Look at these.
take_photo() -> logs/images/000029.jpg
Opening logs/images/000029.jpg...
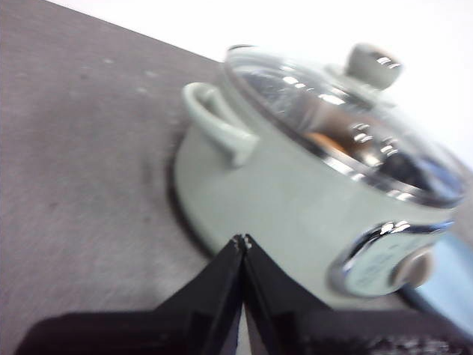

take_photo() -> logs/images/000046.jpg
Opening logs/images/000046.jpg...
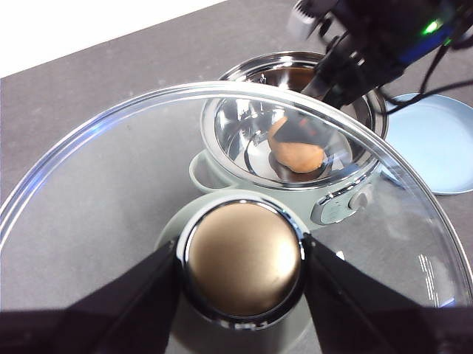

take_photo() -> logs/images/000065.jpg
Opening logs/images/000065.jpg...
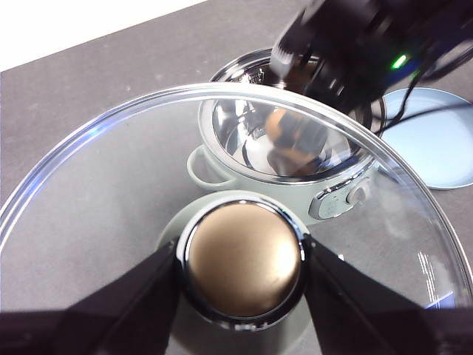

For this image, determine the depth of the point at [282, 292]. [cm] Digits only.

10.4

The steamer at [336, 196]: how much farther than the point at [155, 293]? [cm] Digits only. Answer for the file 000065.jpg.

30.1

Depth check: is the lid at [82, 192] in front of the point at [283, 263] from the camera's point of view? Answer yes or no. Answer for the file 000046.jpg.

No

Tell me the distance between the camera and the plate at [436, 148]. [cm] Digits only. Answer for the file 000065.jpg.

53.3

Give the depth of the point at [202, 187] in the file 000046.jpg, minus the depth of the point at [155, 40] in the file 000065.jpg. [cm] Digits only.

-36.0

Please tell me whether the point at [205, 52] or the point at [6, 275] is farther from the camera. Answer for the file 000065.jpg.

point at [205, 52]

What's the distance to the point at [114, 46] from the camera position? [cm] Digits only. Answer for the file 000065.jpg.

76.3

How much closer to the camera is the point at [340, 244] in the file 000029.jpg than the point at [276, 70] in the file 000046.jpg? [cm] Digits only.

26.9

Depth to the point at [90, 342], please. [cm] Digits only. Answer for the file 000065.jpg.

6.4

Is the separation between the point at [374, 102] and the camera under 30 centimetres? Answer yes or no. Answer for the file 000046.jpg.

No

